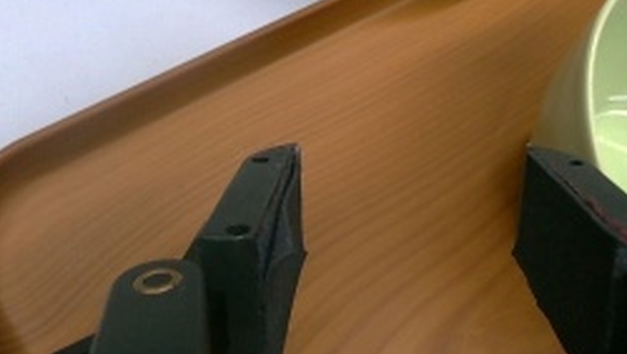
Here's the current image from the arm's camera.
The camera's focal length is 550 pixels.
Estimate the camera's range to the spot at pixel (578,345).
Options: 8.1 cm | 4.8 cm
8.1 cm
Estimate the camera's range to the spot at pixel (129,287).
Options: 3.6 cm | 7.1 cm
7.1 cm
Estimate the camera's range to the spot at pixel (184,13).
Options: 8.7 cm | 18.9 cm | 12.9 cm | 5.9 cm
18.9 cm
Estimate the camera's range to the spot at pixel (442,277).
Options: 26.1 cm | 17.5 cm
17.5 cm
